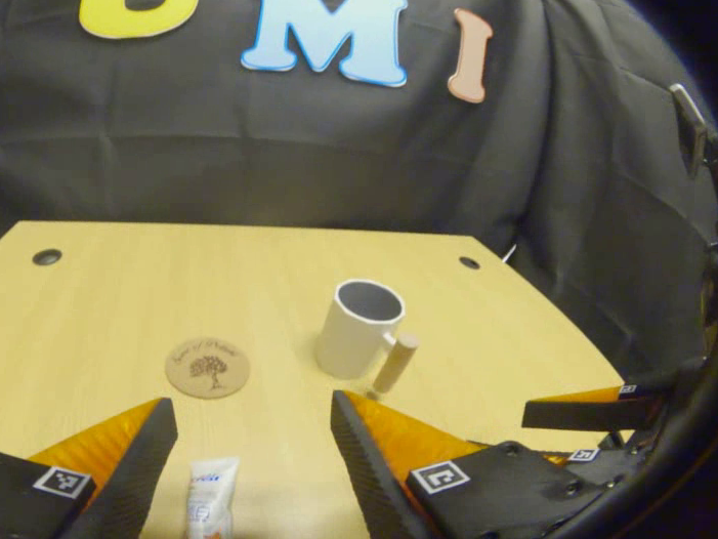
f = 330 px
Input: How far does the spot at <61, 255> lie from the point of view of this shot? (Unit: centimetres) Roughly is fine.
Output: about 38 cm
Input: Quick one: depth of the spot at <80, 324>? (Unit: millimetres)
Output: about 292 mm
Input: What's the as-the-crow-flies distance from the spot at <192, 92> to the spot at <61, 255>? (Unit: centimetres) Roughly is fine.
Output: about 44 cm
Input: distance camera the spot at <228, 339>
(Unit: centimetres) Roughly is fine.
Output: about 35 cm
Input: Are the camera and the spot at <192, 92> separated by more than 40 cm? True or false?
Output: true
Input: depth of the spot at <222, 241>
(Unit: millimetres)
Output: about 552 mm
